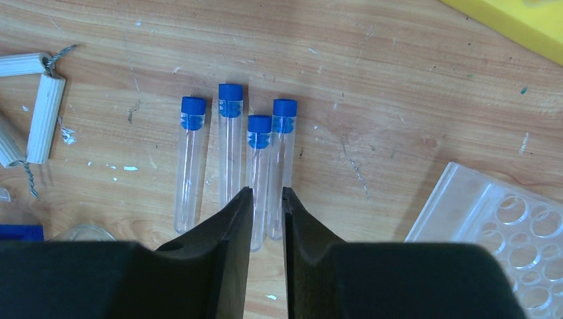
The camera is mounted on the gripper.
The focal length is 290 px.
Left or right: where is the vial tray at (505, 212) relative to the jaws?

Right.

